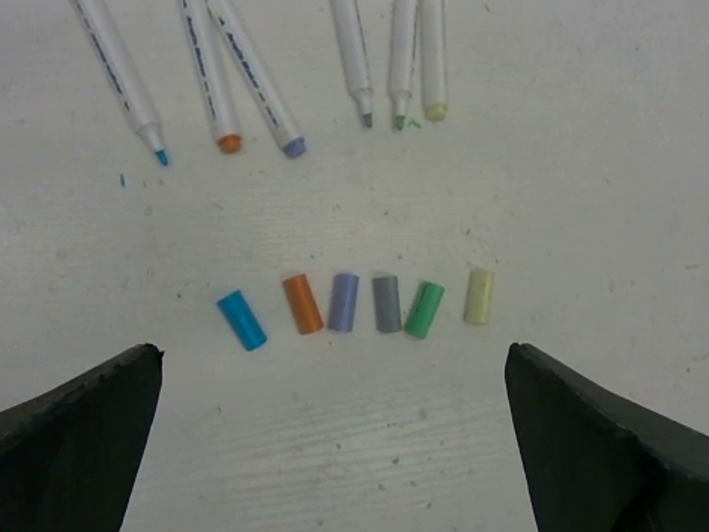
What's the distance to pixel x=415, y=2 from the camera position? Use a full sentence. From the lens, pixel x=415, y=2 is about 334 mm away.
In this image, is pixel x=272, y=200 over 400 mm away from the camera? (yes/no) no
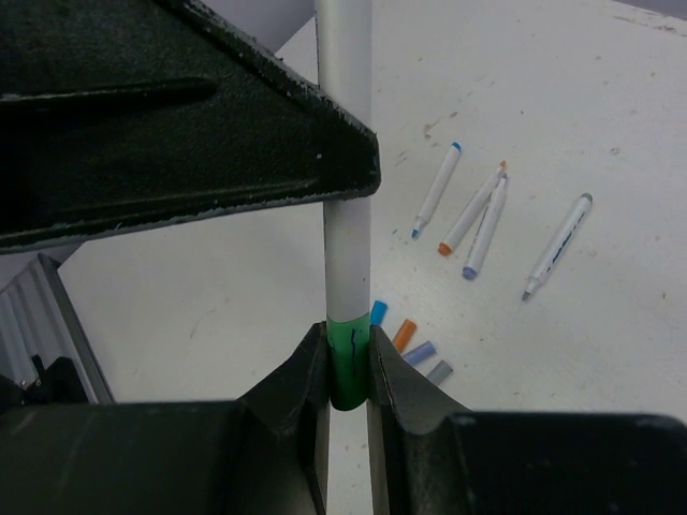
What's the distance to pixel x=623, y=372 from the camera position? Use a full sentence. From the lens, pixel x=623, y=372 is about 316 mm away.
In this image, is pixel x=600, y=40 over 240 mm away from the camera? (yes/no) yes
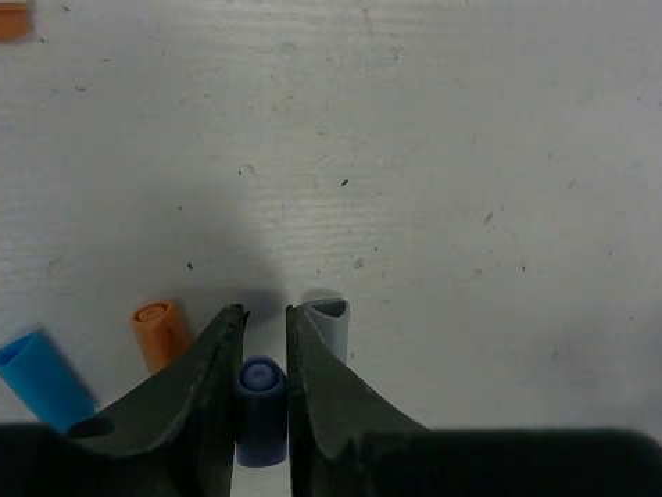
What's the distance to pixel x=79, y=15 from the camera position? Use a full sentence. From the lens, pixel x=79, y=15 is about 117 mm away.
In this image, is pixel x=430, y=343 over 400 mm away from the camera? (yes/no) no
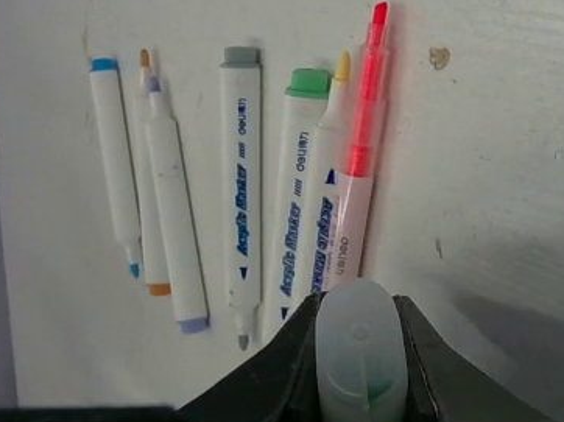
What's the distance to pixel x=28, y=55 from the camera position? Use a full sentence. From the lens, pixel x=28, y=55 is about 469 mm away.
In this image, is pixel x=329, y=211 over 70 mm away from the camera? (yes/no) yes
